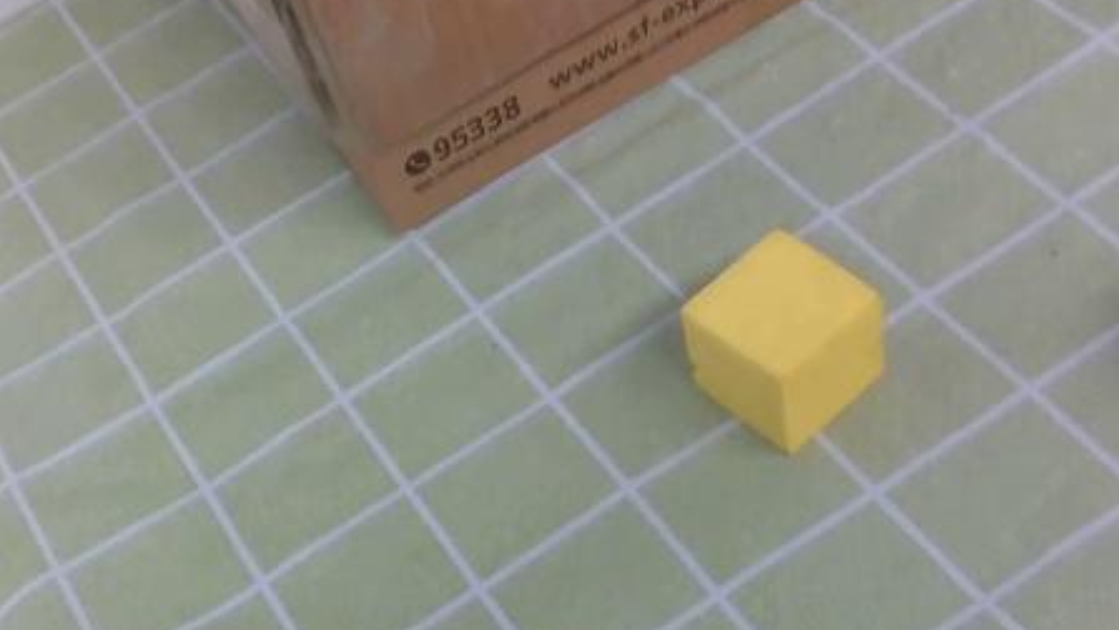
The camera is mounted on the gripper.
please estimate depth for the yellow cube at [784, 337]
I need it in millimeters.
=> 381 mm
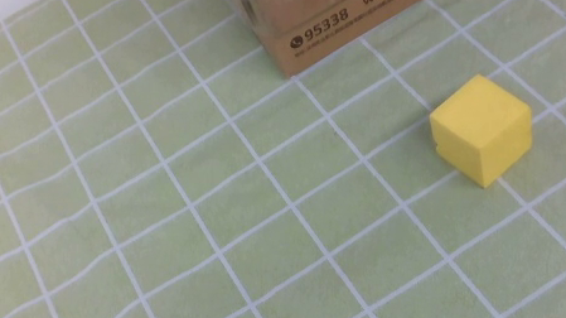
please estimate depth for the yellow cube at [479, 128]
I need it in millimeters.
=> 380 mm
